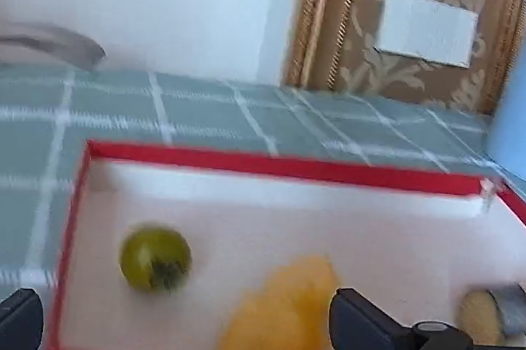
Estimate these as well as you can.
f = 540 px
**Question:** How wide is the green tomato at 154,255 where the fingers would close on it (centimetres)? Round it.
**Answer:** 3

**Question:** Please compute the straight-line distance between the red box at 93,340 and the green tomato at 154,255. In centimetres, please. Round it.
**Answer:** 5

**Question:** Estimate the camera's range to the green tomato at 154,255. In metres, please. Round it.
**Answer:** 0.25

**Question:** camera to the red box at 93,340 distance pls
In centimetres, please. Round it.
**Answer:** 23

